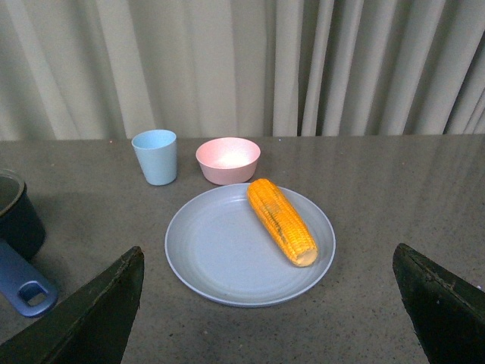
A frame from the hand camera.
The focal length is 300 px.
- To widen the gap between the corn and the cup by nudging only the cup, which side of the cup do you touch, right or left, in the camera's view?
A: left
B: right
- B
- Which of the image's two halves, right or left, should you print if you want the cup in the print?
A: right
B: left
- B
